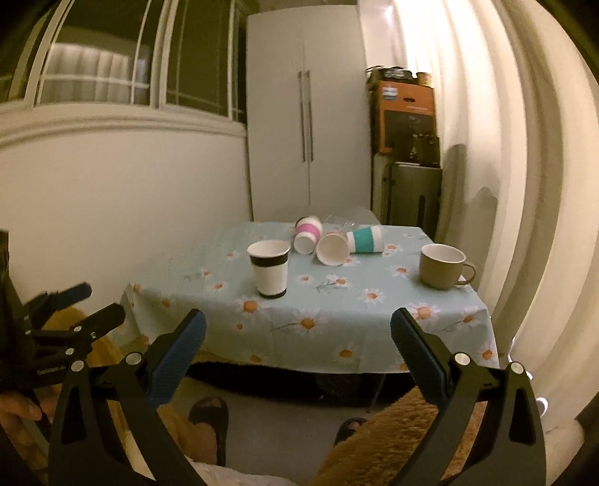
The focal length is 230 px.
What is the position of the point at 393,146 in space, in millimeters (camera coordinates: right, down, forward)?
(641, -677, 1330)

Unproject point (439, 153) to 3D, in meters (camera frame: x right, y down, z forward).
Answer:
(0.907, -0.603, 1.166)

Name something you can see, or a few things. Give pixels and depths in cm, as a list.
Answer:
- grey-green mug [444, 265]: 36.5 cm
- table [374, 314]: 35.6 cm

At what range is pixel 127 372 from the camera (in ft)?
0.177

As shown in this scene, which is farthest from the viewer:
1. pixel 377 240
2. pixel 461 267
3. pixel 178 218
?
pixel 178 218

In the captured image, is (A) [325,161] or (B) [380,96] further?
(A) [325,161]

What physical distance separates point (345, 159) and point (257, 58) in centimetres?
121.8

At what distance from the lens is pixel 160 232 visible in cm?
93.6

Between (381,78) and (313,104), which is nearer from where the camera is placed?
(381,78)

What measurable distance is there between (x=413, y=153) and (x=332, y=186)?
0.760 meters

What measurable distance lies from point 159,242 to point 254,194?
3.725 feet

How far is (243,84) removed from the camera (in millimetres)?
1570

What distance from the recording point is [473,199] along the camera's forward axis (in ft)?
2.860

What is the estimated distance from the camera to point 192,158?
112.7 centimetres

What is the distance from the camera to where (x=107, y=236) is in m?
0.626

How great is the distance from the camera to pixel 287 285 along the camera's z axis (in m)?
0.452

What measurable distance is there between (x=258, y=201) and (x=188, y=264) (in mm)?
1485

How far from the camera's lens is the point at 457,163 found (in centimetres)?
95.6
